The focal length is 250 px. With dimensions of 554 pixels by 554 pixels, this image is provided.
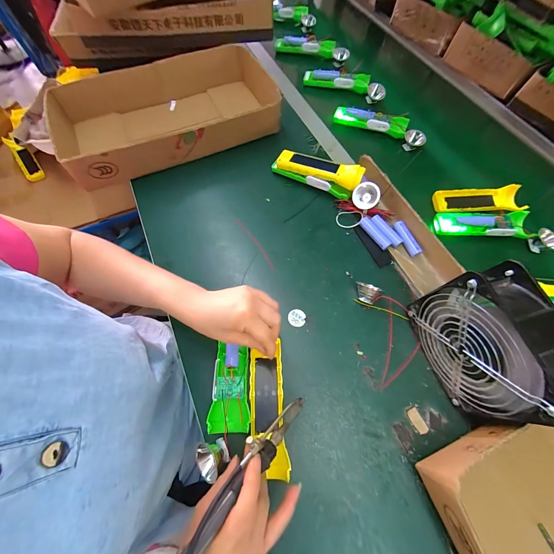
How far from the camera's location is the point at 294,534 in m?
0.28

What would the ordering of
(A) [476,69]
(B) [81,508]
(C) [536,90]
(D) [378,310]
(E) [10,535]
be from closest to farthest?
(E) [10,535]
(B) [81,508]
(D) [378,310]
(C) [536,90]
(A) [476,69]

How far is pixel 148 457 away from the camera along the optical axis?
22.2 centimetres

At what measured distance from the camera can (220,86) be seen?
58.9 cm

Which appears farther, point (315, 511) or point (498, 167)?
point (498, 167)

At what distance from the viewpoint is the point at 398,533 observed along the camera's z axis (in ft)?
0.93

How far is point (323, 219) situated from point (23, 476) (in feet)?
1.47

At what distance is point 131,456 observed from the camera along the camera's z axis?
0.20 m

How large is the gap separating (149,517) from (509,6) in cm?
114.8

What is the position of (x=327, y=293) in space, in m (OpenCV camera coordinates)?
(0.081, 0.027, 0.398)

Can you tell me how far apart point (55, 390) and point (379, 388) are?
350 mm

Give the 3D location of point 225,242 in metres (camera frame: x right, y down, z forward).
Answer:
(-0.092, -0.061, 0.439)

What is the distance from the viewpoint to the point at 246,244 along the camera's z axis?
17.23 inches

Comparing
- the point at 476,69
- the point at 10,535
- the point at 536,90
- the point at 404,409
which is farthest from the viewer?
the point at 476,69

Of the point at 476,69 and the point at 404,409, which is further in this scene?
the point at 476,69

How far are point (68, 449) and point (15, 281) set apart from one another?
0.402 ft

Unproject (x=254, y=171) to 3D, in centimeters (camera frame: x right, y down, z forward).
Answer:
(-4.7, -21.6, 50.9)

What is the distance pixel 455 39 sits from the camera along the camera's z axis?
0.65m

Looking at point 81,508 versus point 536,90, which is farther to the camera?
point 536,90

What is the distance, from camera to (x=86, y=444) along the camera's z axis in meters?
0.18

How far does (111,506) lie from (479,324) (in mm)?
362

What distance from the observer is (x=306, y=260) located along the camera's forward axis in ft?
1.39

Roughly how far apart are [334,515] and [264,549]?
10.4 centimetres
